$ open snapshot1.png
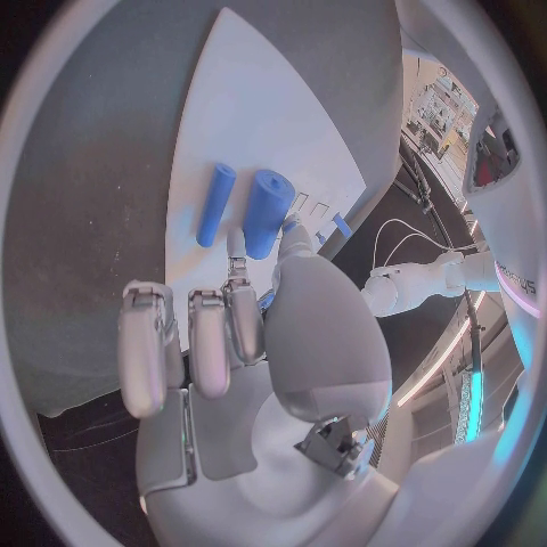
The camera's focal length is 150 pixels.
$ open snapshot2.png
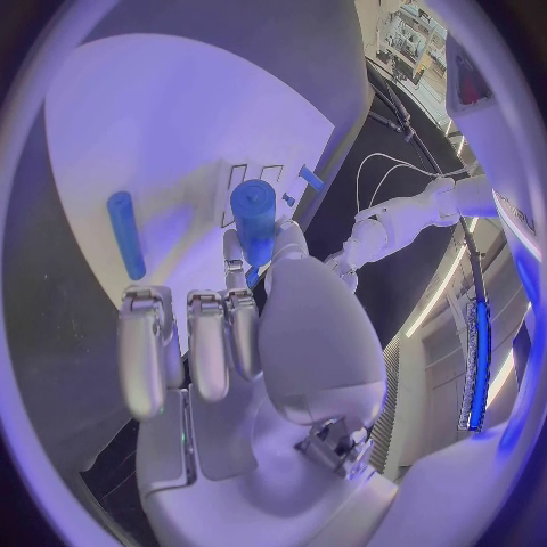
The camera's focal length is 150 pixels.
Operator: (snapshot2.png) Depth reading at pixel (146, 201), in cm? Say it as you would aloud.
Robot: eight centimetres
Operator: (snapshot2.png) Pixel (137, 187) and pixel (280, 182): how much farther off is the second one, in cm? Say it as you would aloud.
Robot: fifteen centimetres
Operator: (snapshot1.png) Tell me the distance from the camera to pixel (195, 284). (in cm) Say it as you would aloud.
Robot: sixteen centimetres
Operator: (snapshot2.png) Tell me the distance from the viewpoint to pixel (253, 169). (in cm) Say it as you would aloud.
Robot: fifteen centimetres
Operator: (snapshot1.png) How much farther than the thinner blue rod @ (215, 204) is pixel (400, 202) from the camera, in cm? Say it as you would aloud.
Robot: forty-four centimetres
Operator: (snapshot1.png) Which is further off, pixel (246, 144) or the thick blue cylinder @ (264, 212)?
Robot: the thick blue cylinder @ (264, 212)
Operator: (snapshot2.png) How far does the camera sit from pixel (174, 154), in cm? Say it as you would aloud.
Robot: eight centimetres
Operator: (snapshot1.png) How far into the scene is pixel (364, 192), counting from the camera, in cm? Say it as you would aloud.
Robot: thirty-two centimetres
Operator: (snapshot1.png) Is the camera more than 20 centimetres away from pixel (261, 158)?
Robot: no
